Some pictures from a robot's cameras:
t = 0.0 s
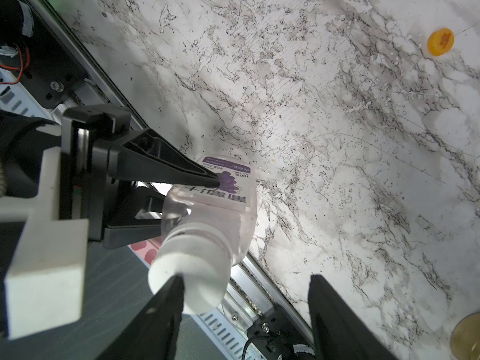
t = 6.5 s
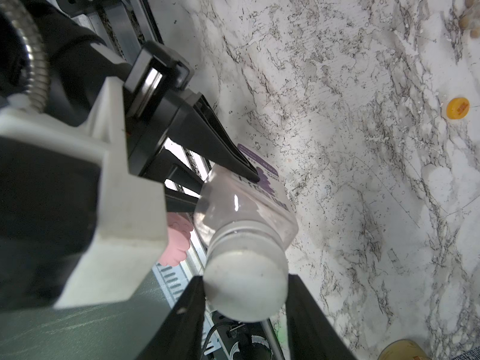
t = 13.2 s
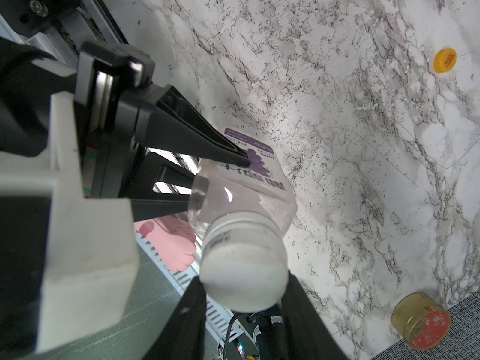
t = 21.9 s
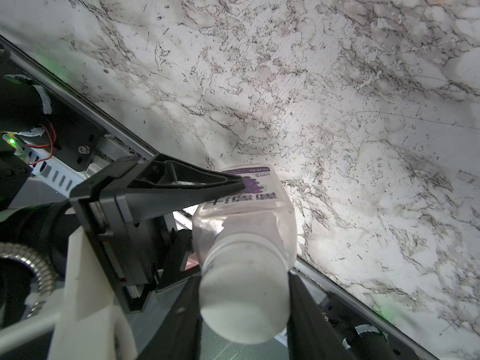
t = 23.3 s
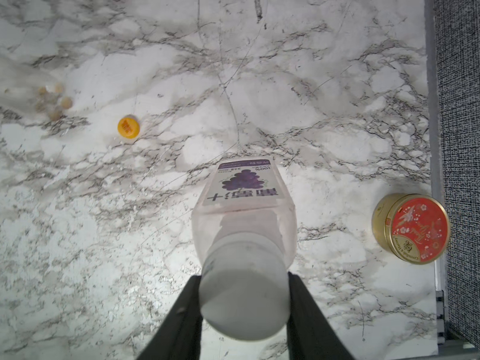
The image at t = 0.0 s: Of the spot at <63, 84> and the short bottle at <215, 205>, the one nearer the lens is the short bottle at <215, 205>.
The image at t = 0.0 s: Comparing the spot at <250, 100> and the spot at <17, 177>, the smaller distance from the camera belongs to the spot at <17, 177>.
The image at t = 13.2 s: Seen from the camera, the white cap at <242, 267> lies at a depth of 80 millimeters.
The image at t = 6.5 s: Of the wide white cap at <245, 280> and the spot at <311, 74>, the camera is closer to the wide white cap at <245, 280>.
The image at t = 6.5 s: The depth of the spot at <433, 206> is 327 millimeters.
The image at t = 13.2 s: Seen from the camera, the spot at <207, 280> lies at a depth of 82 millimeters.
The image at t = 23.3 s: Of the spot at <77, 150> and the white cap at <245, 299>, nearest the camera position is the white cap at <245, 299>.
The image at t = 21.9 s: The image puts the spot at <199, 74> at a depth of 268 millimeters.
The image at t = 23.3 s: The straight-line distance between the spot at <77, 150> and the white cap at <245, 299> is 353 millimeters.
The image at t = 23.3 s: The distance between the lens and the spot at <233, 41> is 318 millimeters.
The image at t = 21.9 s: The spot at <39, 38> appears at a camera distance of 269 millimeters.
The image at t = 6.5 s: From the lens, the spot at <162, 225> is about 65 millimeters away.
